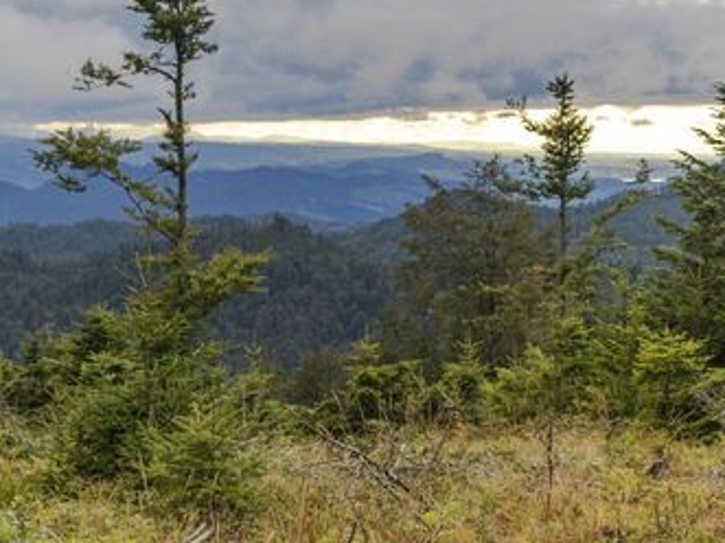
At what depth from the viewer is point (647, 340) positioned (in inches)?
567

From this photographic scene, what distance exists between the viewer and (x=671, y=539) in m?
5.86

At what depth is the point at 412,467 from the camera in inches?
344

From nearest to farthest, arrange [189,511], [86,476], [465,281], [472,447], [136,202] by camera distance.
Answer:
[189,511], [86,476], [472,447], [136,202], [465,281]

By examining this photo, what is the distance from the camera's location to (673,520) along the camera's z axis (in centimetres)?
659

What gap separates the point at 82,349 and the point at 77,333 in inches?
34.3

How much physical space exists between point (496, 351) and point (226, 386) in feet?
81.8

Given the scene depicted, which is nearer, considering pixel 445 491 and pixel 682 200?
pixel 445 491

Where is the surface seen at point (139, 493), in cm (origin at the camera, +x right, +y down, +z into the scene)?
(-227, 223, 832)

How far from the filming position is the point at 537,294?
32.5 m

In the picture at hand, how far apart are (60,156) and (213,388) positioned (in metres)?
12.4

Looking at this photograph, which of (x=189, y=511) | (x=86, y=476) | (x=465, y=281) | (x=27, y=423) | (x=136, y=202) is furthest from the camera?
(x=465, y=281)

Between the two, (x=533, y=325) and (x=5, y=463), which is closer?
(x=5, y=463)

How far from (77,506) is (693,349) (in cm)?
998

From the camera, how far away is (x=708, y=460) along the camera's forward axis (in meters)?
9.91

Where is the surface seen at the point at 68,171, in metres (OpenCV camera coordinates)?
(-8.37, -2.88, 22.43)

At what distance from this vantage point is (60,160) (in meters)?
20.4

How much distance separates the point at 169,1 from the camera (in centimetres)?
2073

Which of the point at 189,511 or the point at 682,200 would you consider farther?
the point at 682,200

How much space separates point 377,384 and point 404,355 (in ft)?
49.7

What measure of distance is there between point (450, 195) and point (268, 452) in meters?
31.3

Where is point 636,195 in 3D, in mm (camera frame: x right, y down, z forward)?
(10127, -2823, 28861)

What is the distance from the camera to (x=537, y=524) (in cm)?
673
